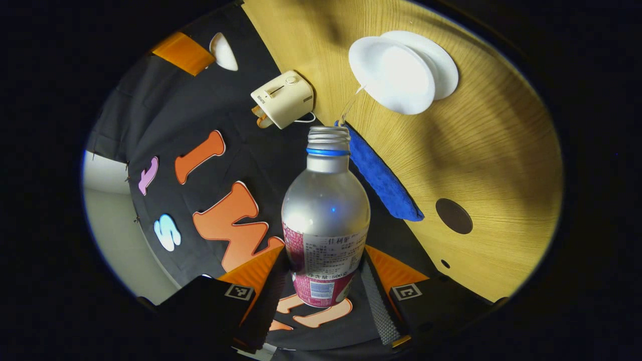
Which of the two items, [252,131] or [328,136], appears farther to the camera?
[252,131]

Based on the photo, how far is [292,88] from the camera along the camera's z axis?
1.113 feet

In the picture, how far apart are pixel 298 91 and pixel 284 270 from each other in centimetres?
42.8

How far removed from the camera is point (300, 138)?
0.574 meters

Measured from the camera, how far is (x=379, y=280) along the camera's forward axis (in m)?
0.079

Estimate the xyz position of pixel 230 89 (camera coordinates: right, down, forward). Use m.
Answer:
(-0.352, -0.420, 0.445)

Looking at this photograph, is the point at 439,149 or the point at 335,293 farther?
the point at 439,149

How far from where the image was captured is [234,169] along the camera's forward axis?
54.8 centimetres

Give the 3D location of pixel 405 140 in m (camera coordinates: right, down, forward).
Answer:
(0.143, -0.085, 0.236)

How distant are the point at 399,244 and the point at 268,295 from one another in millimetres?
528

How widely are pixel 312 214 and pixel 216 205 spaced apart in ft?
1.880

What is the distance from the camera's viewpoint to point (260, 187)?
52.7 cm

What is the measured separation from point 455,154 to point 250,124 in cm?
62.1

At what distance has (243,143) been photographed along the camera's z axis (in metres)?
0.556

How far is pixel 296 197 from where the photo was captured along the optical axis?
3.65 inches

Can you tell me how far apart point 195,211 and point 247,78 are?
0.643 m

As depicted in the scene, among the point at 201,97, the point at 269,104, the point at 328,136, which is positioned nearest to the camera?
the point at 328,136

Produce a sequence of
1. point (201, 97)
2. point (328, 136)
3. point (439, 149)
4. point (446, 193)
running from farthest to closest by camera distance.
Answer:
1. point (201, 97)
2. point (446, 193)
3. point (439, 149)
4. point (328, 136)

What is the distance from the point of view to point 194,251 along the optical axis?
489mm

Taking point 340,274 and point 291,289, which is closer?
point 340,274

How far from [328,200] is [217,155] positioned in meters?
0.639

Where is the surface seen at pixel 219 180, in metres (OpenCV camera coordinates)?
(-0.395, -0.018, 0.539)

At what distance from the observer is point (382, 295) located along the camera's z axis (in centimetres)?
6.3
